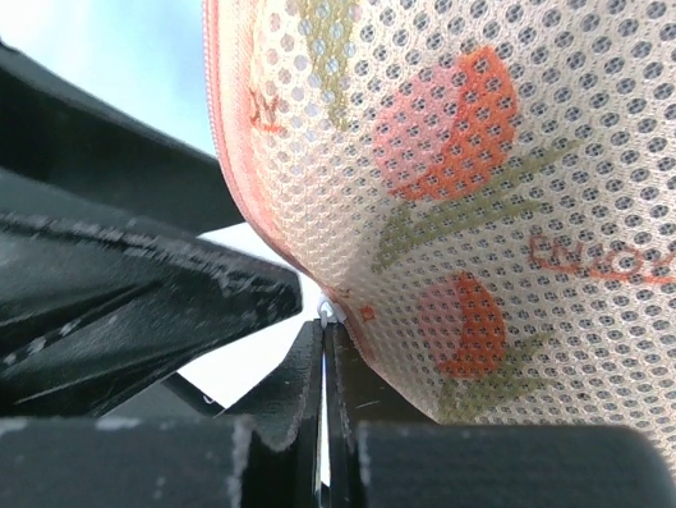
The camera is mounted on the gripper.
- real distance the surface at (134, 109) to the surface at (222, 381): 117 millimeters.
- estimated 3D distance, the surface at (435, 360) to the surface at (9, 159): 126 millimeters.
- nearest to cam (the surface at (9, 159)|the surface at (19, 216)): The surface at (19, 216).
- range to the surface at (630, 232): 95 millimeters.
- distance camera to the surface at (222, 381): 213 millimeters.
- the surface at (53, 218) z distance from camera: 90 millimeters.
- the surface at (435, 360) or the surface at (134, 109) farther away: The surface at (134, 109).
